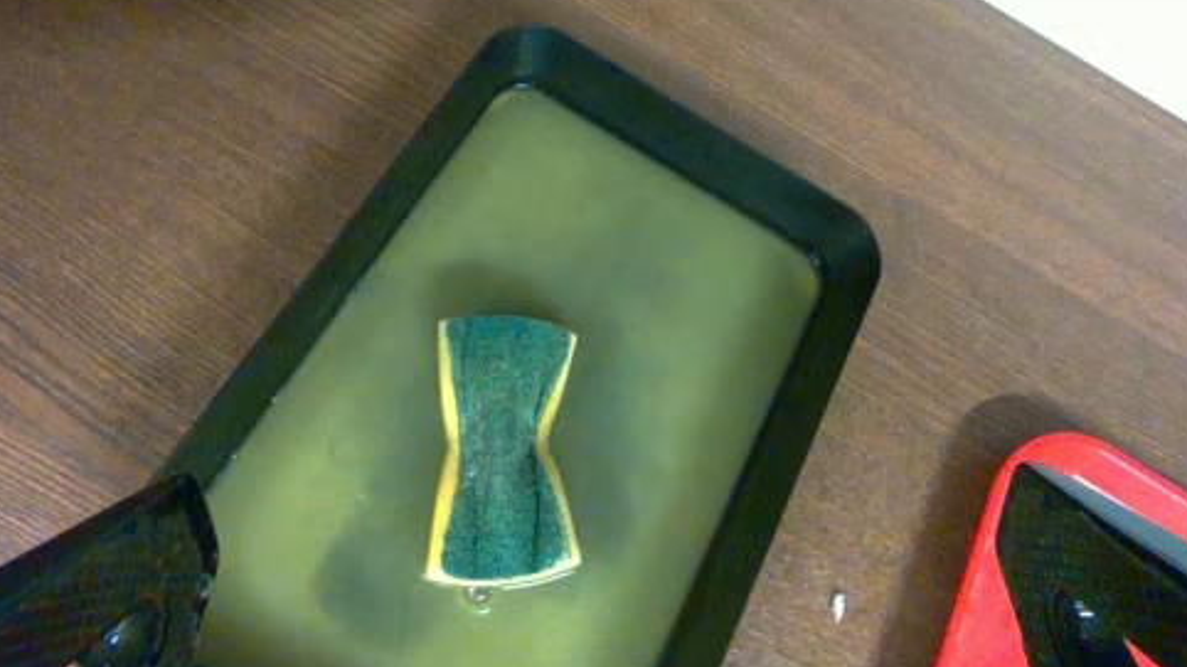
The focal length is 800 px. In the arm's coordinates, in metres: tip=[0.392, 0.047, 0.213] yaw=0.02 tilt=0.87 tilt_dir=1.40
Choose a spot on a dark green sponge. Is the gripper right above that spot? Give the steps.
Dark green sponge: pixel (503, 540)
Going straight down, the gripper lands at: (479, 542)
Offset right in the picture ≈ 0.008 m
Offset up in the picture ≈ 0.001 m
Picture right, in the arm's axes = (cos(yaw), sin(yaw)) = (cos(0.02), sin(0.02)) = (1.000, 0.020)
Picture up, in the arm's axes = (-sin(yaw), cos(yaw)) = (-0.020, 1.000)
Move = offset right × picture right + offset up × picture up = 0.008 × (1.000, 0.020) + 0.001 × (-0.020, 1.000) = (0.008, 0.001) m
Goal = tip + move = (0.392, 0.047) + (0.008, 0.001) = (0.400, 0.048) m
Distance to move = √(0.008² + 0.001²) = 0.008 m
Lined up (within 0.02 m)? 0.008 < 0.02, so yes
